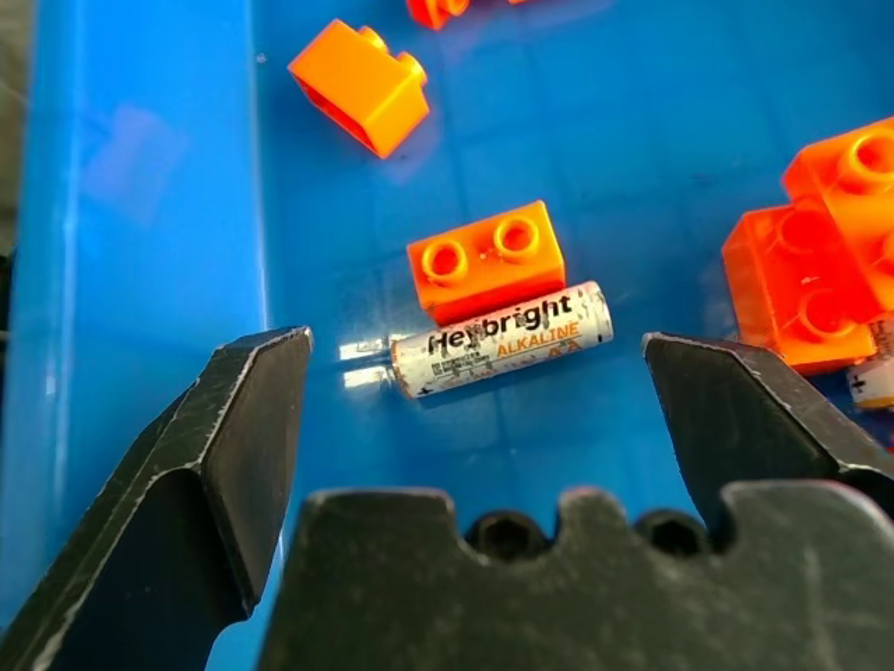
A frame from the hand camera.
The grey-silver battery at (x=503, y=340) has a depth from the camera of 116 mm.
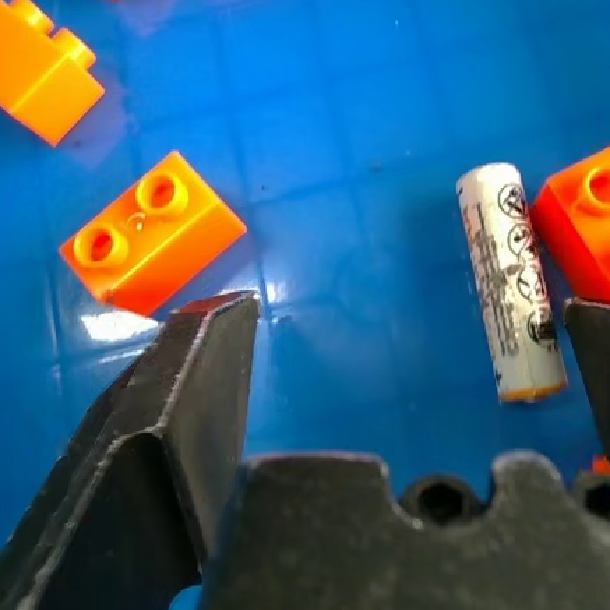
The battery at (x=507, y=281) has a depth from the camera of 107 mm.
